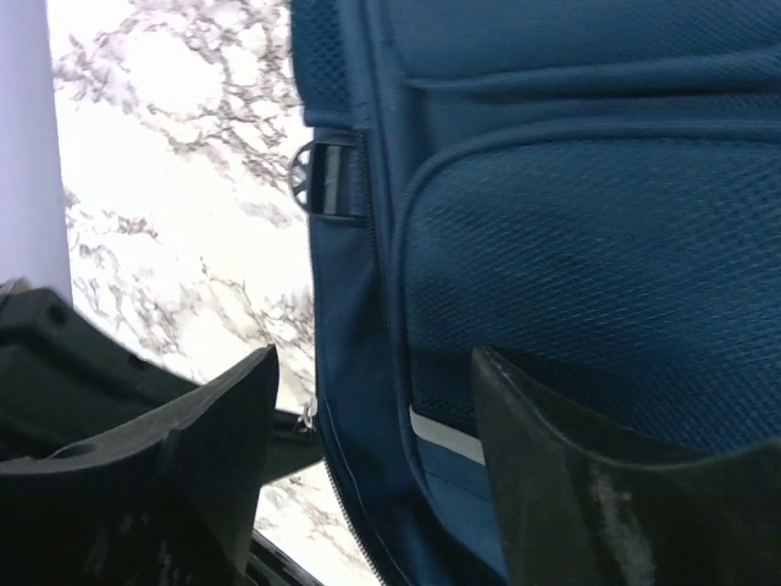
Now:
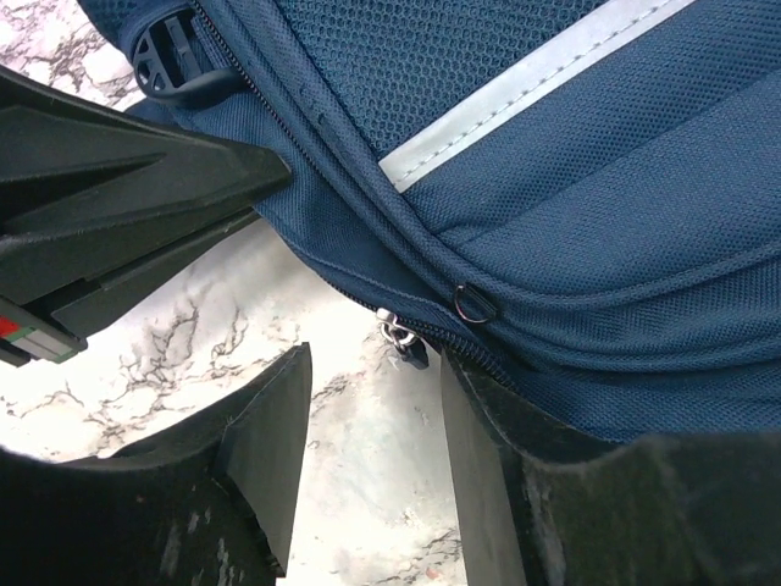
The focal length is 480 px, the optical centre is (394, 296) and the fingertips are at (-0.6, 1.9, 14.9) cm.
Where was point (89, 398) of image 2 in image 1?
[255, 302]
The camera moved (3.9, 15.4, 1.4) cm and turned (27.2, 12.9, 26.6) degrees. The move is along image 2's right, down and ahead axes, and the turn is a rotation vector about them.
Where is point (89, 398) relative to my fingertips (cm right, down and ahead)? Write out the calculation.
In image 1: (255, 302)
Lens distortion: small
Without the rotation = (255, 302) rotated by (-27.2, -12.9, -26.6) degrees = (178, 673)
Parallax in y = 673 - 398 = 275 px
Pixels from centre = 673 - 296 = 377 px
Depth = (focal length * move down - pixels from centre * move ahead) / parallax = (480 * 15.4 - 377 * 1.4) / 275 = (7392 - 527.8) / 275 = 6864.2 / 275 = 25.0 cm
Right of the camera ~ -16.1 cm
Down from the camera ~ 5.4 cm
From the fingertips = (right, down, depth) - fingertips = (-16.1, 5.4, 25.0) - (-0.6, 1.9, 14.9) = (-15.5, 3.5, 10.1) cm
Between the fingers? no
